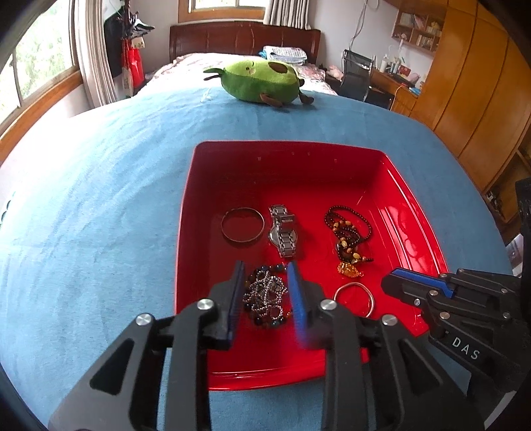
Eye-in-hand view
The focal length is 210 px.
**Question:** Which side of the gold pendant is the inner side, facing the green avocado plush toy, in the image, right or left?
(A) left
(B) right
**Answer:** (A) left

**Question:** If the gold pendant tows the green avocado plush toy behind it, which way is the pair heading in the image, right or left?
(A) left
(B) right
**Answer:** (B) right

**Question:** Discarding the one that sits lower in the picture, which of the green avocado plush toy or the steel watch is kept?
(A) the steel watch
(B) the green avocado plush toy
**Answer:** (B) the green avocado plush toy

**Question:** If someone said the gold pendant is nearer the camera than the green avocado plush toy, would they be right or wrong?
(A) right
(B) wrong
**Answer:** (A) right

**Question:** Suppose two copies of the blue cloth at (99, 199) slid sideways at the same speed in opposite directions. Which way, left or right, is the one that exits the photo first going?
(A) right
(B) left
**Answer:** (B) left

